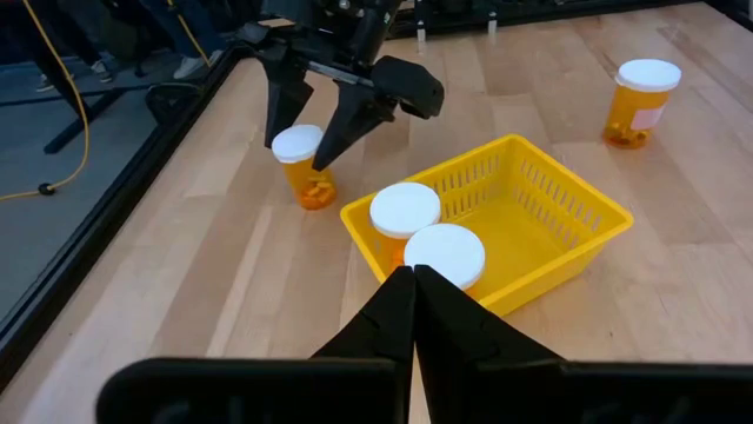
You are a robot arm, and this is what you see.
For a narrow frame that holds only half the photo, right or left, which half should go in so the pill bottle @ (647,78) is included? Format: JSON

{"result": "right"}

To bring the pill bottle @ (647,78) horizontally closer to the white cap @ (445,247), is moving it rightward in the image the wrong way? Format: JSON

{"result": "yes"}

